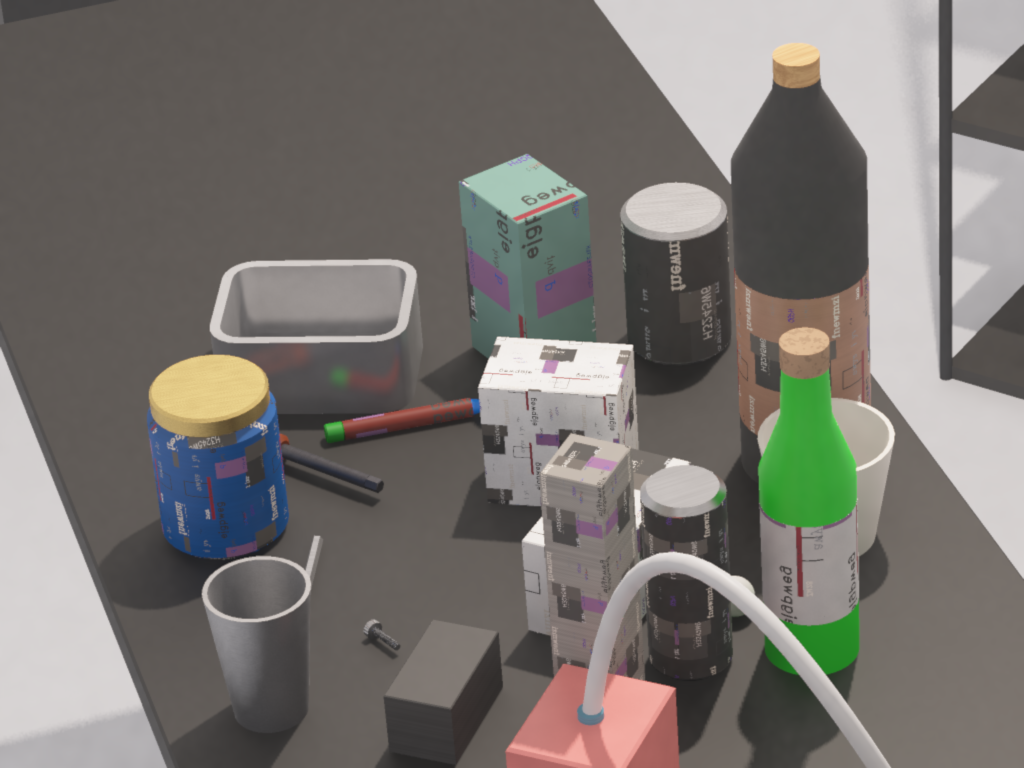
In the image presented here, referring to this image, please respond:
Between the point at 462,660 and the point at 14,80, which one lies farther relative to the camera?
the point at 14,80

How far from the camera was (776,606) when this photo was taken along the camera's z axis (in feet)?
7.90

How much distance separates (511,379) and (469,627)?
0.21 metres

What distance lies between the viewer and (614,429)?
254.6 cm

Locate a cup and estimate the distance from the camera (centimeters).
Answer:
(262, 639), 236.3 centimeters

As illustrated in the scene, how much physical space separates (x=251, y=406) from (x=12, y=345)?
0.35 meters

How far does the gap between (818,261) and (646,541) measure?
23.3 cm

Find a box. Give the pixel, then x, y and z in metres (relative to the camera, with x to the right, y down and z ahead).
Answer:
(526,255), at (0.010, -0.088, 2.651)

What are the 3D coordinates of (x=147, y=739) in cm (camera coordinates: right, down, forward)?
(-35.8, 34.9, 381.2)

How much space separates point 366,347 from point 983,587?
467mm

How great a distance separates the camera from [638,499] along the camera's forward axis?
2472mm

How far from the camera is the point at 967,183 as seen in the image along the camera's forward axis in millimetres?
4582

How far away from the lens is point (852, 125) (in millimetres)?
4711

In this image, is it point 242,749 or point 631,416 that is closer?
point 242,749

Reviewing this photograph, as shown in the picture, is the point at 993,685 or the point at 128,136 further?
the point at 128,136

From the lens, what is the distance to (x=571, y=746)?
227.6 cm

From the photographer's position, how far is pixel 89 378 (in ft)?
9.05

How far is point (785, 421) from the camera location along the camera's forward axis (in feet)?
7.69

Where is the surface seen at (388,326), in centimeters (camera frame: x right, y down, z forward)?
(-8.8, -4.1, 277.8)
